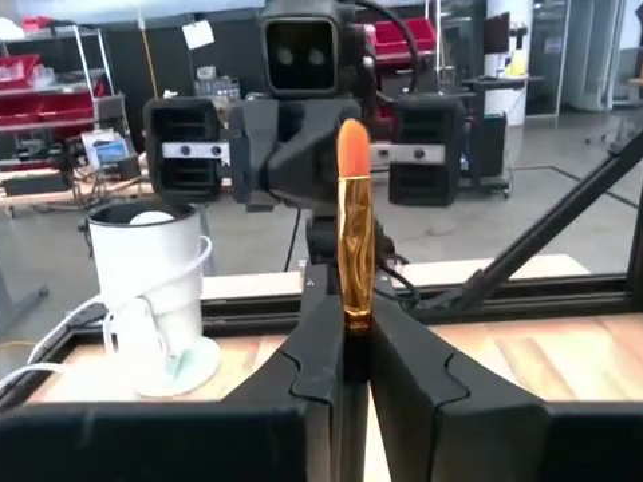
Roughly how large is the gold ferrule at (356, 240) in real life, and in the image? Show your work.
Actual span: about 3.4 cm
Opposite edges: (356, 177), (356, 330)
Span in pixels = 330 - 177 = 153 px
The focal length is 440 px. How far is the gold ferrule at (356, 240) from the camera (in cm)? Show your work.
Distance = focal length * actual span / span in pixels = 440 * 3.4 / 153 = 9.8 cm
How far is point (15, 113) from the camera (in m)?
4.205
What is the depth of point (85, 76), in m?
4.202
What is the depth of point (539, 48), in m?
4.990
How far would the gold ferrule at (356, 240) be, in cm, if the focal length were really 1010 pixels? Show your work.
Distance = focal length * actual span / span in pixels = 1010 * 3.4 / 153 = 22.4 cm
